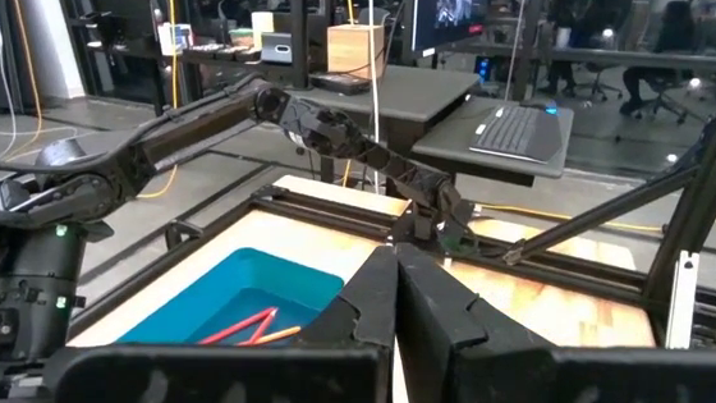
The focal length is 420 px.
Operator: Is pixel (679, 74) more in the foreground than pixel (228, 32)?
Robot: no
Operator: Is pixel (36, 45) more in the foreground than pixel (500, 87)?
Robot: no
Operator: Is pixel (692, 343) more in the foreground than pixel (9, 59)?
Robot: yes
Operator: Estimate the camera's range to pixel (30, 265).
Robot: It's 0.33 metres away.
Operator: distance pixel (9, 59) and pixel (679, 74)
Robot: 5.50 metres
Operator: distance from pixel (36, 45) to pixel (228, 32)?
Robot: It's about 2.99 metres.
